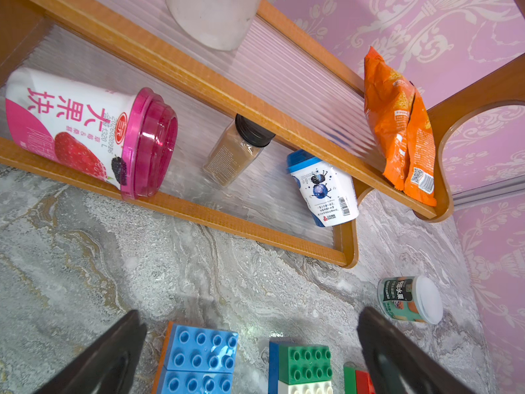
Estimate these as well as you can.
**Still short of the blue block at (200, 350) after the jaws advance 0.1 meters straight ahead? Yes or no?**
No

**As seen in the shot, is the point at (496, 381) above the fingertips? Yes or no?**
No

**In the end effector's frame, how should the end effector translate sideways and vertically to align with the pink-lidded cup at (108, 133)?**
0.114 meters to the left, 0.048 meters up

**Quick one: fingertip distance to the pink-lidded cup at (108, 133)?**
0.168 meters

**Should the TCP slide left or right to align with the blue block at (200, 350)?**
Left

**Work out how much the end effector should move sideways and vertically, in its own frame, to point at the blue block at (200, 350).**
0.047 meters to the left, 0.125 meters down

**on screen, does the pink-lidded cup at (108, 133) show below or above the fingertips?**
Above

